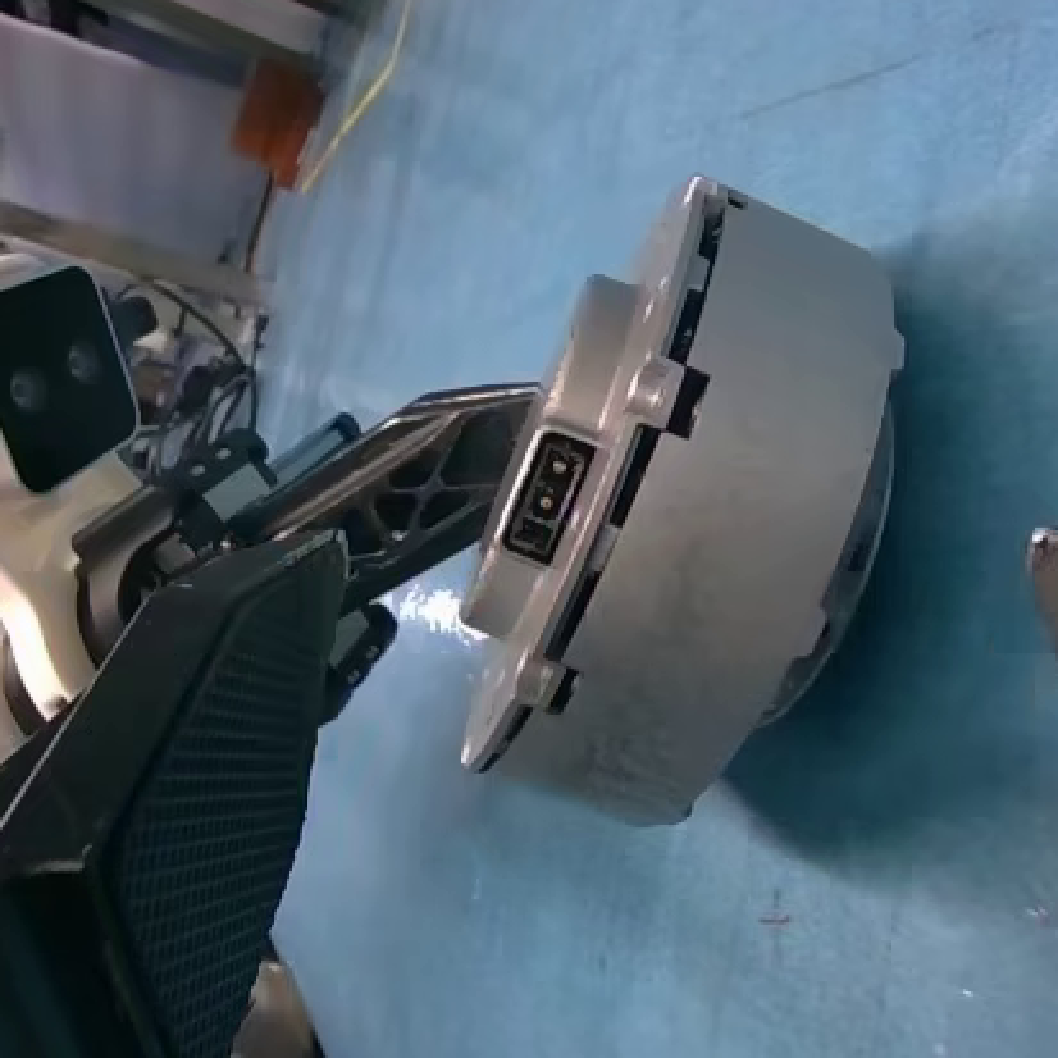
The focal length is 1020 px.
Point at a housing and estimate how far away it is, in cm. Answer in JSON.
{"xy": [751, 529], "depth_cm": 11.5}
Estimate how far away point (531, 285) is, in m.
0.324
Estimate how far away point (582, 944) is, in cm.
19.6
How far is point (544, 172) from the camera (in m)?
0.342
